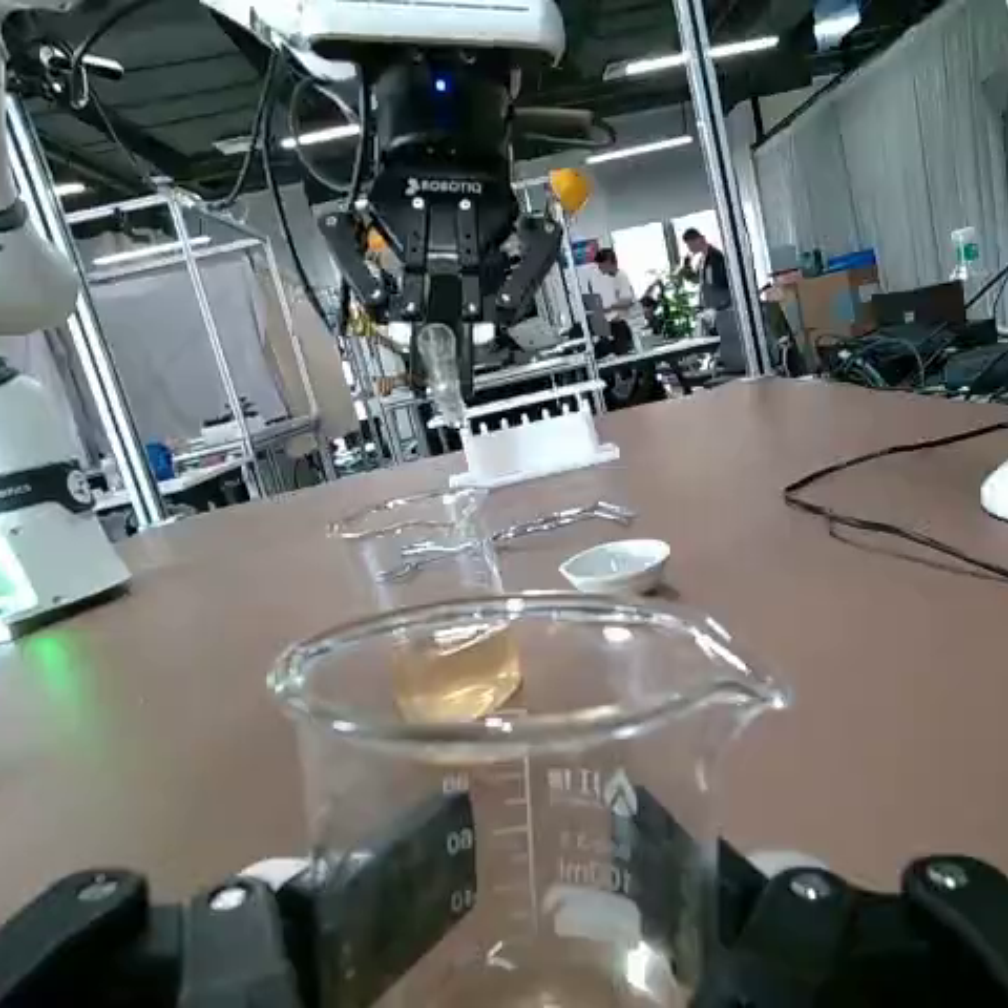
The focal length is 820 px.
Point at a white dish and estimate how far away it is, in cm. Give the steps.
Pixel: (616, 568)
Edges: (561, 567), (664, 567)
Apparent size = 664 - 561 = 103 px
True size: about 6.4 cm
Distance = focal length * true size / apparent size = 820 * 6.4 / 103 = 51.0 cm
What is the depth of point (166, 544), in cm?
117.4
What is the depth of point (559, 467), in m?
1.015
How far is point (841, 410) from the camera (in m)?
0.997
